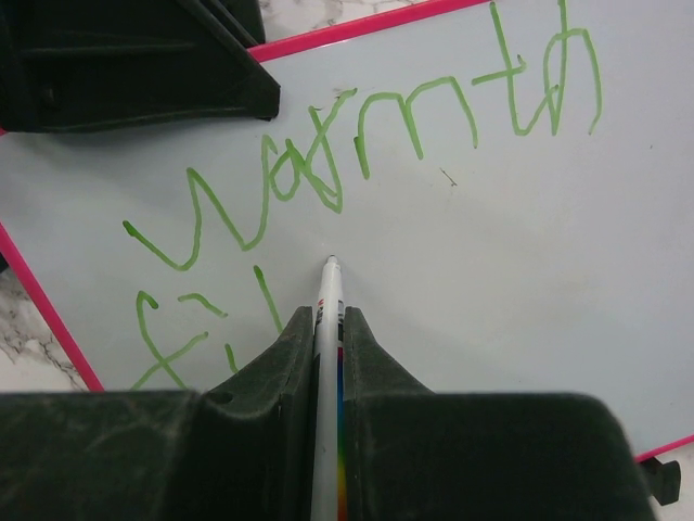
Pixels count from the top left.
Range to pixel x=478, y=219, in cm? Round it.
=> 20 cm
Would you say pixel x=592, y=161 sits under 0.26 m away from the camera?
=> Yes
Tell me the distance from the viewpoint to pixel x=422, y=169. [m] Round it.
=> 0.18 m
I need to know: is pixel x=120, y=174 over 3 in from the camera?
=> Yes
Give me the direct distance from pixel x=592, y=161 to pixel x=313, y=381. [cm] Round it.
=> 17 cm
